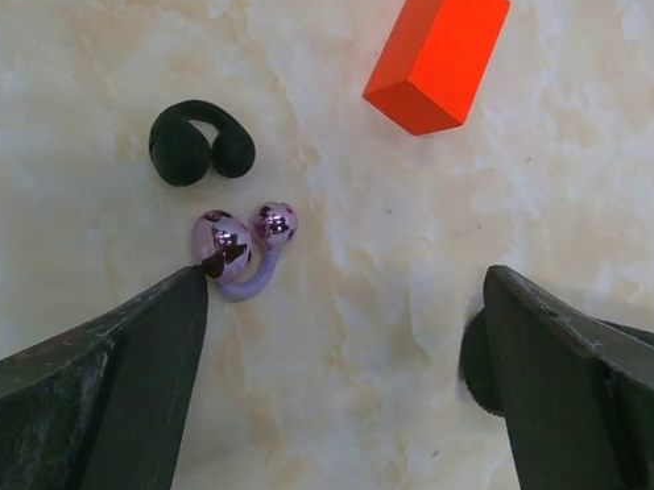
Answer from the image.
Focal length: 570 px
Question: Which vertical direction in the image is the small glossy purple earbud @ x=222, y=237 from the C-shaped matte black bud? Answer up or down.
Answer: Down

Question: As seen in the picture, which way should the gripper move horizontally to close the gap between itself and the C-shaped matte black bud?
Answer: Left

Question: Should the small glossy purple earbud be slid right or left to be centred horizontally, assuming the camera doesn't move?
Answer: Right

